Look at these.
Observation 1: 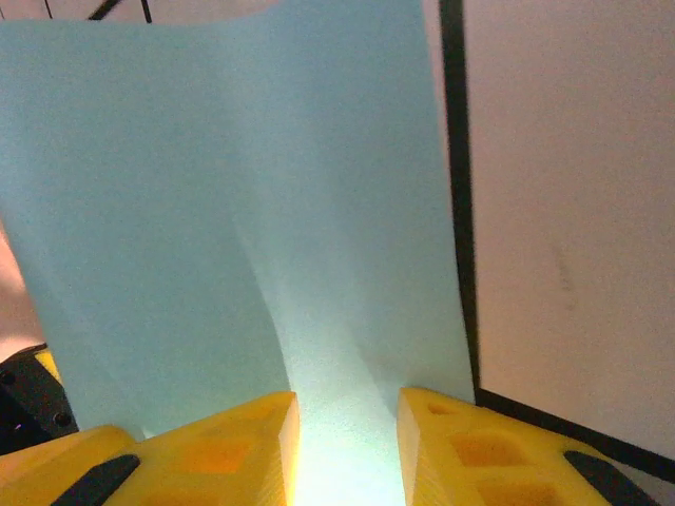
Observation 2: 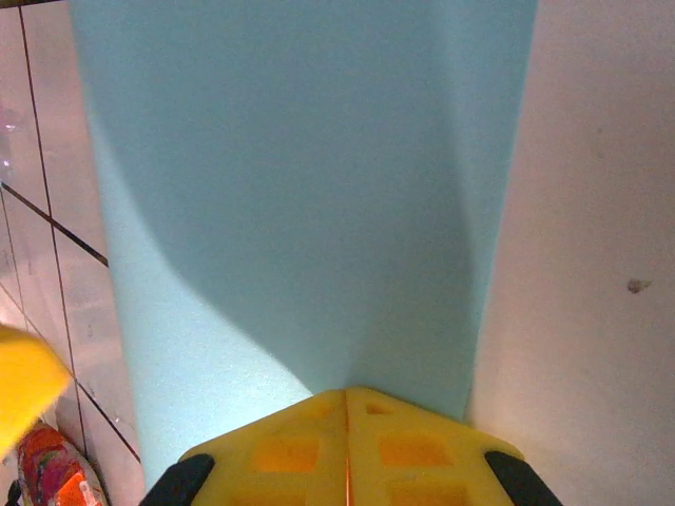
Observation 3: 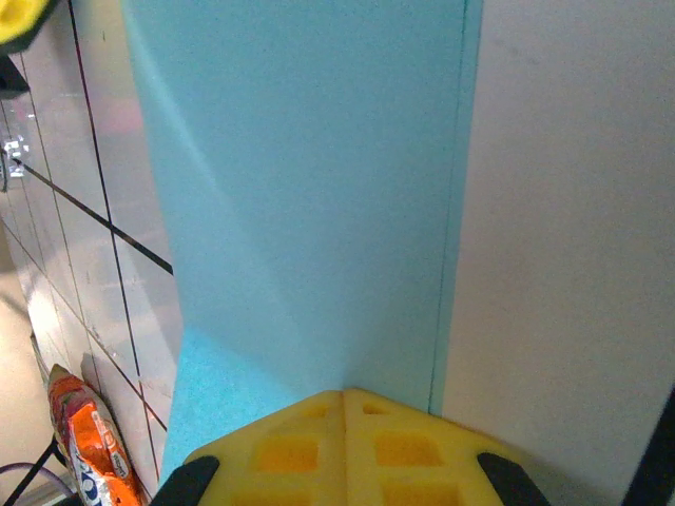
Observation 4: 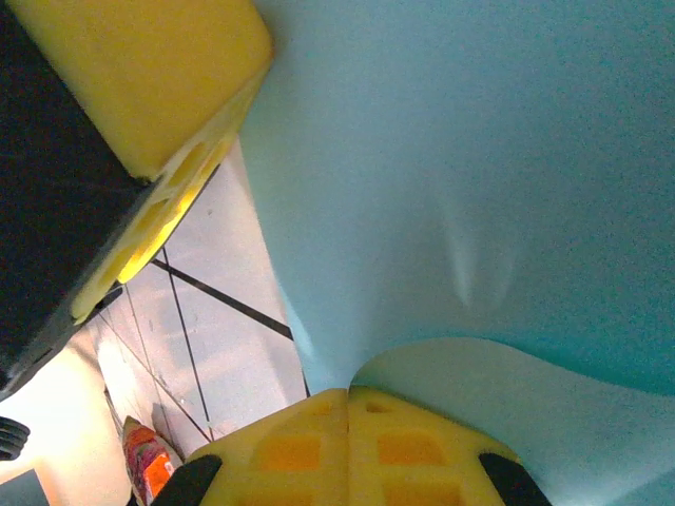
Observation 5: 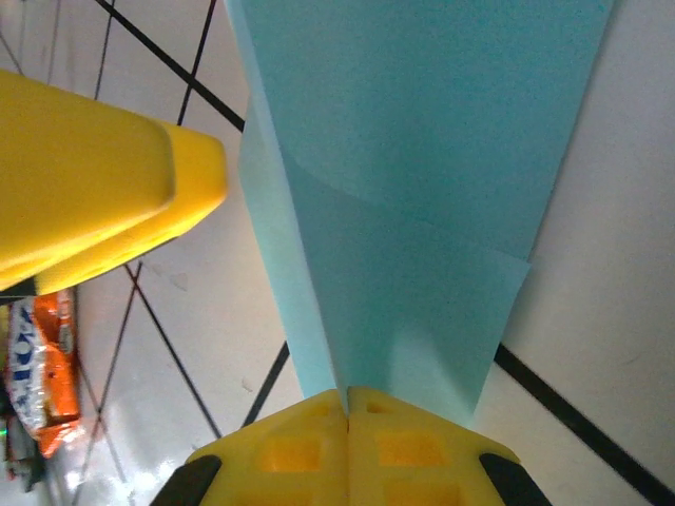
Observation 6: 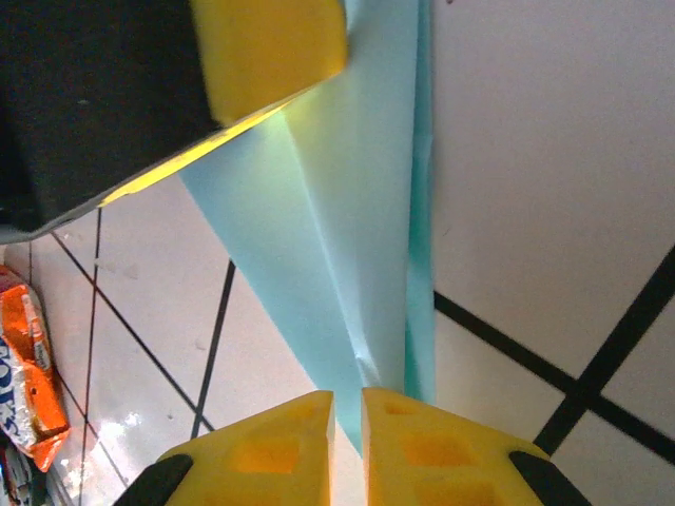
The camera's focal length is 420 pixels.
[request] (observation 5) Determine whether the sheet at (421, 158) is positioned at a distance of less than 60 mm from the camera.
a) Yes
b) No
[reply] b) No
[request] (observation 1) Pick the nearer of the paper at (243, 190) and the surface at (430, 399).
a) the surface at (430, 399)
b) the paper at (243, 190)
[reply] a) the surface at (430, 399)
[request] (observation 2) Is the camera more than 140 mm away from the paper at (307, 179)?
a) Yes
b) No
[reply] b) No
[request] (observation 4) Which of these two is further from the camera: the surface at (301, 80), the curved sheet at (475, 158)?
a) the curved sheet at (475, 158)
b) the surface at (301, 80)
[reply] b) the surface at (301, 80)
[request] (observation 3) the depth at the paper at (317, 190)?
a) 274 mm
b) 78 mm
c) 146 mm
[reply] b) 78 mm
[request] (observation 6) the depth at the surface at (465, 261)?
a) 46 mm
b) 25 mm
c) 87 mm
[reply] c) 87 mm
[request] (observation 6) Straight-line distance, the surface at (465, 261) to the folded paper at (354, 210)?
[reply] 31 mm
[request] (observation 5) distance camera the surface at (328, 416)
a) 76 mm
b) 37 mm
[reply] a) 76 mm
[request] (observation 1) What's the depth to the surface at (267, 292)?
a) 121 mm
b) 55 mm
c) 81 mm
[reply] a) 121 mm
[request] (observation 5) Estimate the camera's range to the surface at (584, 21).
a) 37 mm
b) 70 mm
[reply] b) 70 mm
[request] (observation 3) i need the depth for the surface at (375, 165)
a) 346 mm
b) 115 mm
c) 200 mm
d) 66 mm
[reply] d) 66 mm
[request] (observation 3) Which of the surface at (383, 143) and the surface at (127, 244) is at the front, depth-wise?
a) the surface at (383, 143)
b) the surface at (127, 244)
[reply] a) the surface at (383, 143)
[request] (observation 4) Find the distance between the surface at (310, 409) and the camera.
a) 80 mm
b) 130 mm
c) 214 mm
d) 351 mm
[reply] a) 80 mm
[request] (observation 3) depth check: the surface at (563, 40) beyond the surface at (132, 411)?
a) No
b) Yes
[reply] a) No
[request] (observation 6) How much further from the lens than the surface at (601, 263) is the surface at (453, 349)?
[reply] 20 mm
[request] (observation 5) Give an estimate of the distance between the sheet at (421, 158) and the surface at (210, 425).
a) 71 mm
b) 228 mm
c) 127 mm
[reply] c) 127 mm
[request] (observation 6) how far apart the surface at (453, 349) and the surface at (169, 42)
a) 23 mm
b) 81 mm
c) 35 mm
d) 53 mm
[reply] b) 81 mm
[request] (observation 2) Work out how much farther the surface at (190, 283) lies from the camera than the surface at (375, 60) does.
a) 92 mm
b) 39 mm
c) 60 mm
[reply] c) 60 mm
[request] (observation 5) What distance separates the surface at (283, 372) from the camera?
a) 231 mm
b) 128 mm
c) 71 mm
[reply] b) 128 mm
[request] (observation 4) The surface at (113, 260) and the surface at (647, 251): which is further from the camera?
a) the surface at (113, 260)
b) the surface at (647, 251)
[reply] a) the surface at (113, 260)
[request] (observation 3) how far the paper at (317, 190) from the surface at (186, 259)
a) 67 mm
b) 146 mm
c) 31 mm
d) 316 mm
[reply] a) 67 mm
